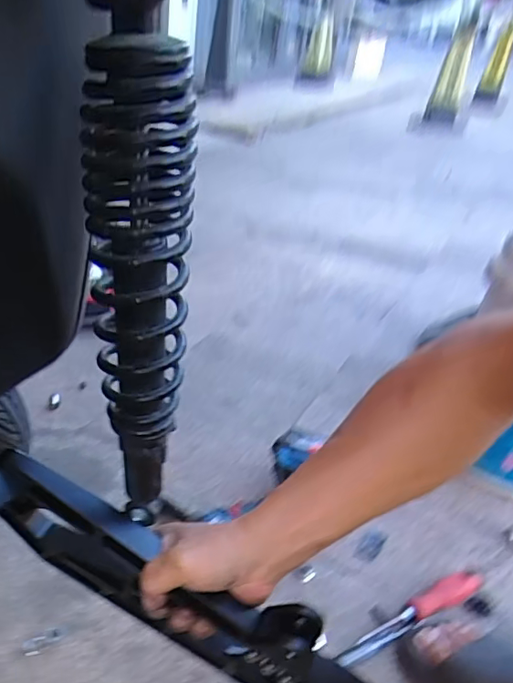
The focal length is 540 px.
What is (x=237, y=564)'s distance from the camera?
1.190 feet

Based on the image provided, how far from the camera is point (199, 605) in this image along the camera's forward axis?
0.370 metres

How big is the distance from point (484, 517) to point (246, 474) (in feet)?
1.148

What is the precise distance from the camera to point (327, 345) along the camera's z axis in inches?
51.82

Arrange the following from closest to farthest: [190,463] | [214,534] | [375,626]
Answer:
[214,534]
[375,626]
[190,463]

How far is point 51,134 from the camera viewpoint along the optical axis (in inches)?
10.35

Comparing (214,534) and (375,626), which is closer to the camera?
(214,534)

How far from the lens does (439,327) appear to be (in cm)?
140.5

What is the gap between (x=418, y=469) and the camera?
396 millimetres

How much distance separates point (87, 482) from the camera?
778mm

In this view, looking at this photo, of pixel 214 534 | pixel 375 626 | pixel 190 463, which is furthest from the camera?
pixel 190 463

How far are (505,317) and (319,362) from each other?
2.729 feet

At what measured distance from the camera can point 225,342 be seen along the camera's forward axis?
122.0 centimetres

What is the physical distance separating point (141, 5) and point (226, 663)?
0.428 m

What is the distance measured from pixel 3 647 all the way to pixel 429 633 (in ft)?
1.604

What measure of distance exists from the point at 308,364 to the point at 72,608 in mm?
770

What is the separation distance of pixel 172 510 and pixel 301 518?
0.385m

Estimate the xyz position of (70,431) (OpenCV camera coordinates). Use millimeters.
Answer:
(-323, 159, 880)

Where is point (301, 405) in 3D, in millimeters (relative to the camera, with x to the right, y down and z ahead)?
(77, 136, 1064)

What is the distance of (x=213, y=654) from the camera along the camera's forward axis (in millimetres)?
407

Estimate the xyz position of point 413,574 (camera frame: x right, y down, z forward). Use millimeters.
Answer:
(204, 315, 715)

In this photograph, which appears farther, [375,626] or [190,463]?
[190,463]
